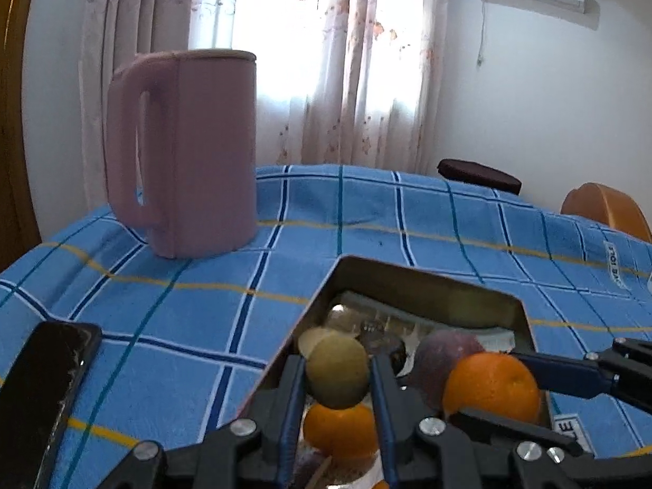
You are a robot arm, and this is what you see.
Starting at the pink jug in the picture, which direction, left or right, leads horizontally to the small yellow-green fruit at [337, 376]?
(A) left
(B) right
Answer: B
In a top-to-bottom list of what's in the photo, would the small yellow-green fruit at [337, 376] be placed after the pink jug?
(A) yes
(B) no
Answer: A
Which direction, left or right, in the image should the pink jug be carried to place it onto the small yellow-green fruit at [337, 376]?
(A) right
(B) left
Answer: A
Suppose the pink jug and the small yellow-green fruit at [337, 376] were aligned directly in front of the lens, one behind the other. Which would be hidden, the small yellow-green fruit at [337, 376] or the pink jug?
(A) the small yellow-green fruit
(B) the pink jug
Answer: B
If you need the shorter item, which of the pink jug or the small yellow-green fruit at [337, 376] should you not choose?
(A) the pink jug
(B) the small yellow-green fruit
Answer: A
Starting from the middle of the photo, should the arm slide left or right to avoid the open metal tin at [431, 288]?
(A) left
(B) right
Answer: A
